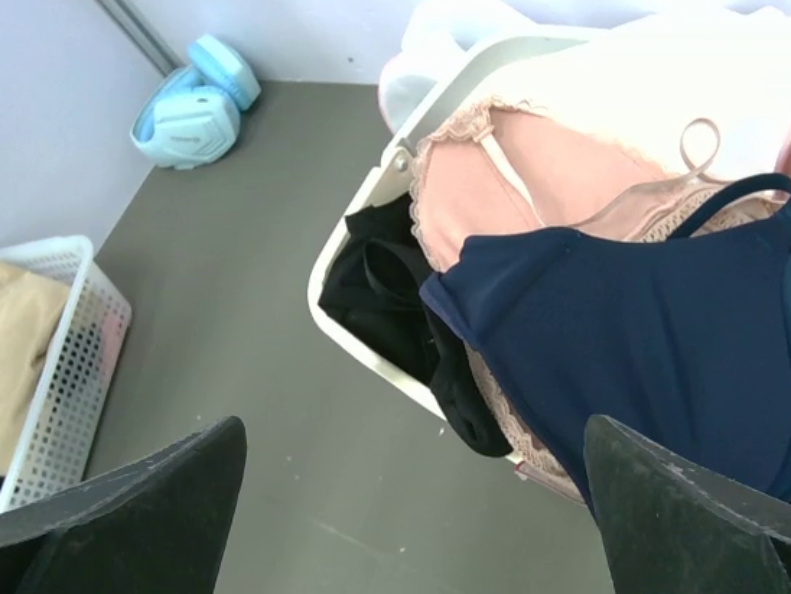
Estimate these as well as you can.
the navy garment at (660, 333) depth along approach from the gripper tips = 8.8 cm
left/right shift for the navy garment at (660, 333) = 10.8 cm right
